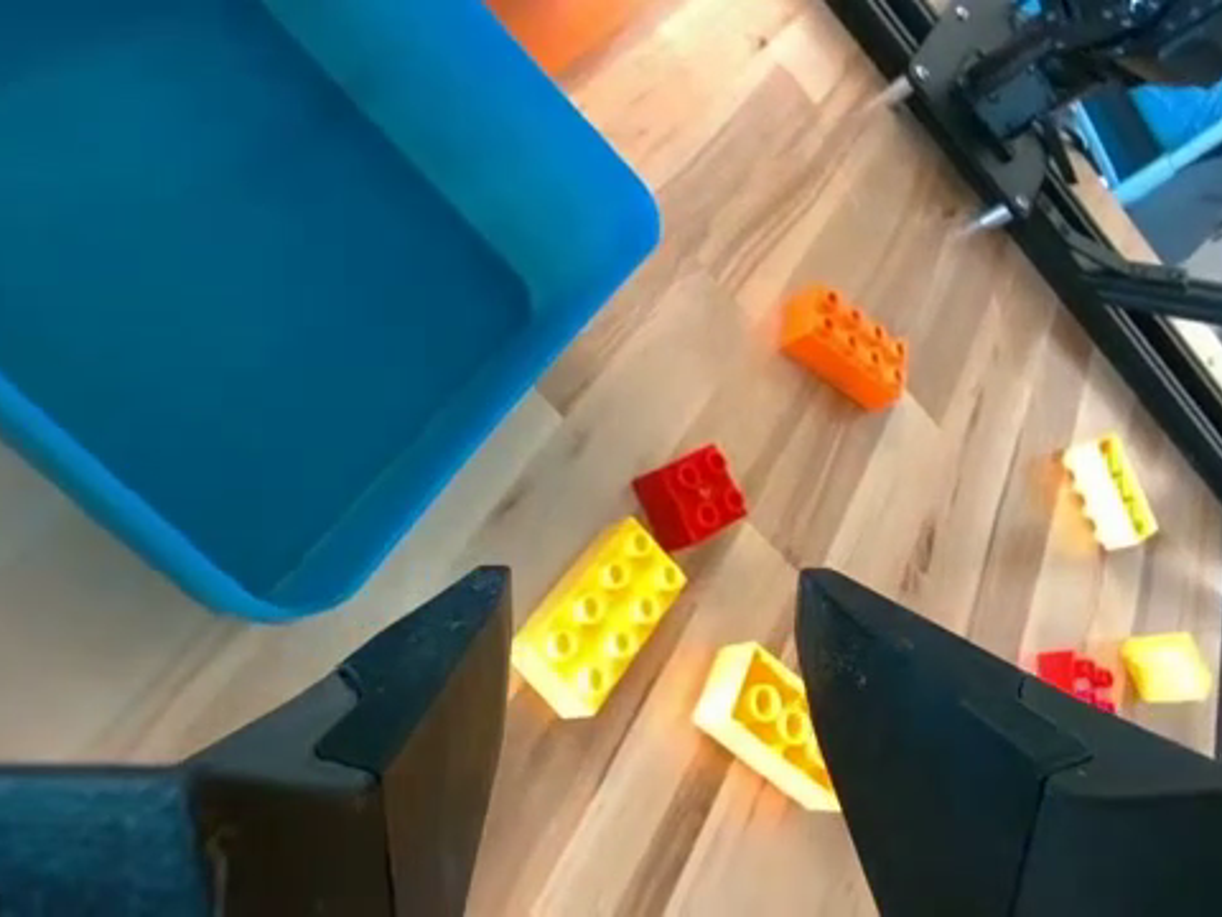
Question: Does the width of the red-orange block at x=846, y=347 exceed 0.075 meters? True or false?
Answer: False

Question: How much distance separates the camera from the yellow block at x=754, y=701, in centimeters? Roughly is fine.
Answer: The depth is 30 centimeters.

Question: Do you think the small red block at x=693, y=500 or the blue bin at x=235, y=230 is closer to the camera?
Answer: The blue bin is closest.

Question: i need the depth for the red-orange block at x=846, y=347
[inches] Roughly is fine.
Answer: It's about 15 inches away.

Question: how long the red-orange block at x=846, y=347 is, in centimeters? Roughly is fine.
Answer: About 7 centimeters.

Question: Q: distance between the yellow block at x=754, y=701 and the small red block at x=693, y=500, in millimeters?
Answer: They're about 76 millimeters apart.

